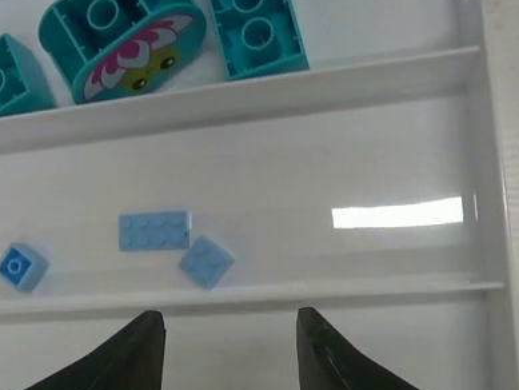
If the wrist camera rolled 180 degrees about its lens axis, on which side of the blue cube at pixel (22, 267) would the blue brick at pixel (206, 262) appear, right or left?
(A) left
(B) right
A
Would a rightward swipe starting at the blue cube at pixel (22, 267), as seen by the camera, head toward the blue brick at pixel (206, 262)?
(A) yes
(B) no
A
